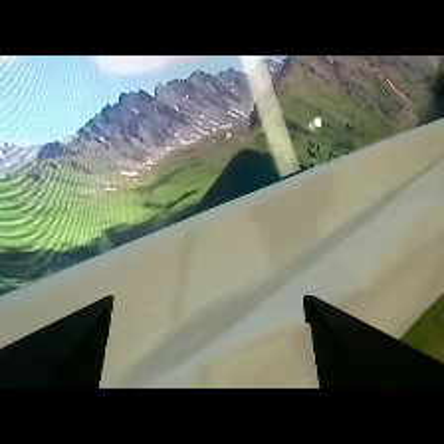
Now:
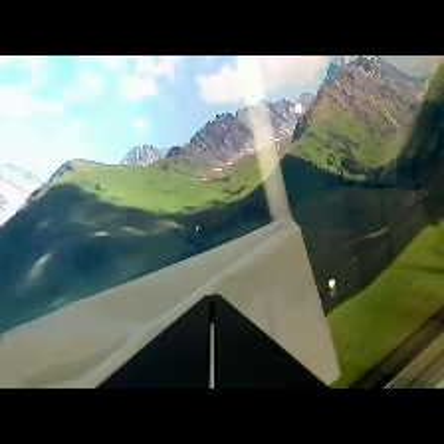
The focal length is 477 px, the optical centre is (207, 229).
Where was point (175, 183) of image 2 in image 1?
[56, 198]
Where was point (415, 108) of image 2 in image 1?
[429, 76]
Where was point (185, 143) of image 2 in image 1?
[68, 137]
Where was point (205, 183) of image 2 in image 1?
[110, 195]
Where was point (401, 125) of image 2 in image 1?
[412, 100]
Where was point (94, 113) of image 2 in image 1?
out of view
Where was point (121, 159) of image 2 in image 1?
out of view
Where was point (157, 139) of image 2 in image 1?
[16, 134]
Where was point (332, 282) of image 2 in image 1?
hidden
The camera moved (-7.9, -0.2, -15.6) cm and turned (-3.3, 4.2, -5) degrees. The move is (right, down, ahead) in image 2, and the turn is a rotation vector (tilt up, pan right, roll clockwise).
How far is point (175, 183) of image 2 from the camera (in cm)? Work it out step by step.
Match in image 1: (56, 198)
Lens distortion: small
With the camera's turn undone = (56, 198) rotated by (3.3, -4.2, 5) degrees = (20, 154)
Parallax in x = 20 - 175 = -155 px
Pixels from centre = 20 - 207 = -187 px
Depth = (focal length * move right - pixels from centre * move ahead) / parallax = (477 * (-7.9) - (-187) * (-15.6)) / (-155) = (-3768.3 - 2917.2) / (-155) = -6685.5 / (-155) = 43.1 cm
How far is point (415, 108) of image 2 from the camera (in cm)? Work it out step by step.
Match in image 1: (429, 76)
Lens distortion: small
With the camera's turn undone = (429, 76) rotated by (3.3, -4.2, 5) degrees = (405, 69)
Parallax in y = 69 - 108 = -39 px
Pixels from centre = 69 - 229 = -160 px
Depth = (focal length * move down - pixels from centre * move ahead) / parallax = (477 * (-0.2) - (-160) * (-15.6)) / (-39) = (-95.4 - 2496) / (-39) = -2591.4 / (-39) = 66.4 cm
